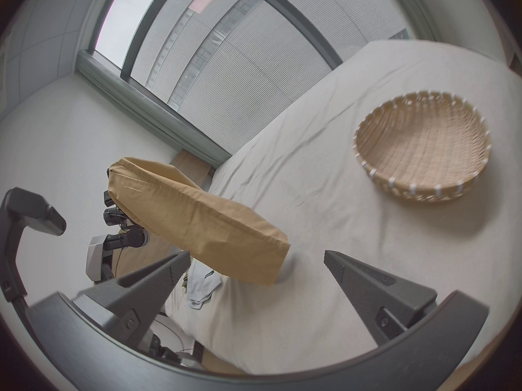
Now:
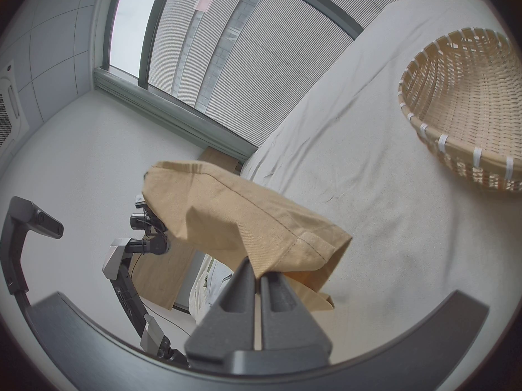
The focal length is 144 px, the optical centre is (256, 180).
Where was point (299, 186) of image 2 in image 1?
[274, 194]
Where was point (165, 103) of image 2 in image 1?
[145, 100]
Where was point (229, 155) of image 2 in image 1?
[202, 160]
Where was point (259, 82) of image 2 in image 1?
[240, 94]
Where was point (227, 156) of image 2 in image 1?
[200, 161]
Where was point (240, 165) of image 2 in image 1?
[213, 170]
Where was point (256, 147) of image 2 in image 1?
[230, 154]
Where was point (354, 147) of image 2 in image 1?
[320, 166]
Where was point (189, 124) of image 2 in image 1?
[166, 124]
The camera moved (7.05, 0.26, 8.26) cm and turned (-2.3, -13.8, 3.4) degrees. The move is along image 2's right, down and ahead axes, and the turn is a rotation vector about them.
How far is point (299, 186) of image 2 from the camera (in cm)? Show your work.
In image 1: (274, 194)
Lens distortion: small
Without the rotation = (274, 194) rotated by (2.3, 13.8, -3.4) degrees = (312, 187)
Shift in x = 312 - 299 = 13 px
Pixels from centre = 312 - 256 = 56 px
Depth = (focal length * move right - pixels from centre * move ahead) / shift = (144 * 7.05 - 56 * 8.26) / 13 = (1015.2 - 462.56) / 13 = 552.64 / 13 = 42.5 cm
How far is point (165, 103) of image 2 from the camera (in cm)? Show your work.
In image 1: (145, 100)
Lens distortion: too large to triangulate
Depth: about 123.4 cm
